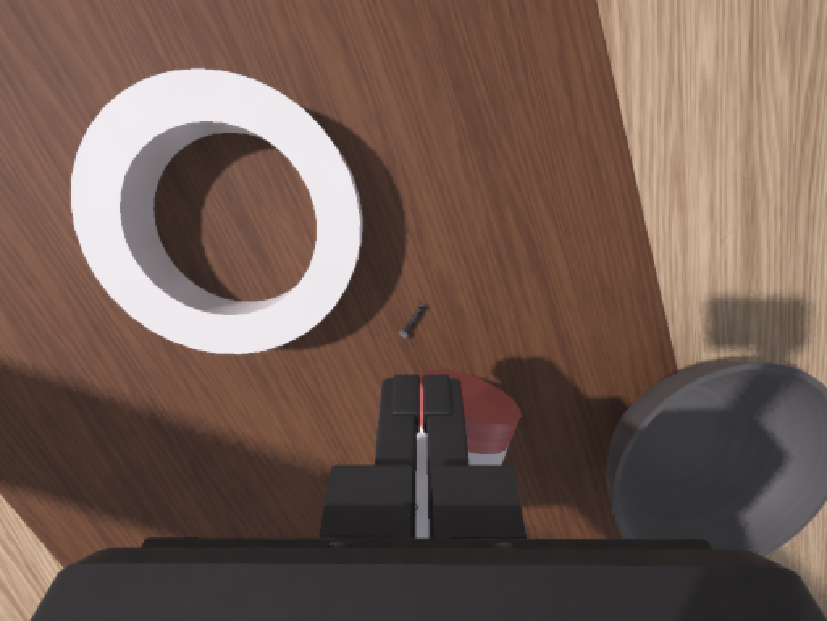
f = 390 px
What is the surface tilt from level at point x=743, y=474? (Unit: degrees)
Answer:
48
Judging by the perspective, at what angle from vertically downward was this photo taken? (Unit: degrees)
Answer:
16
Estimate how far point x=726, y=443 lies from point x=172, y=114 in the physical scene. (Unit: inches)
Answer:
12.7
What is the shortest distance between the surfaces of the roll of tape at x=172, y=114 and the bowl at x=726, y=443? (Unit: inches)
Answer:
5.7
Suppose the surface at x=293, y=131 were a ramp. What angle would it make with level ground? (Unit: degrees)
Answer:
0
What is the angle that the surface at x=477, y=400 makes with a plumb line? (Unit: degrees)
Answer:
0
